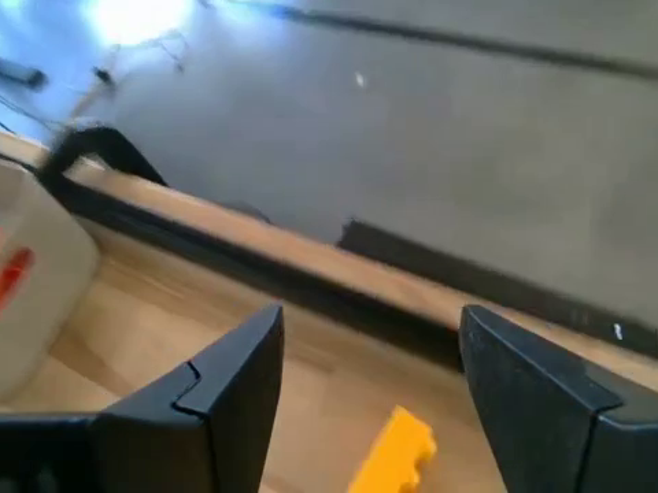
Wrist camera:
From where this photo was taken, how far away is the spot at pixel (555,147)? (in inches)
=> approx. 53.5 inches
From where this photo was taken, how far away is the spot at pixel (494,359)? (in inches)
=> approx. 3.4 inches
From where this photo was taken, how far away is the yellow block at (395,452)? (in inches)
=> approx. 8.1 inches
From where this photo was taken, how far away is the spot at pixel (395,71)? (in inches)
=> approx. 64.1 inches
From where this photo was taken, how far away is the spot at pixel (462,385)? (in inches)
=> approx. 9.6 inches
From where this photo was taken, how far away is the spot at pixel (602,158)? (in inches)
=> approx. 51.7 inches
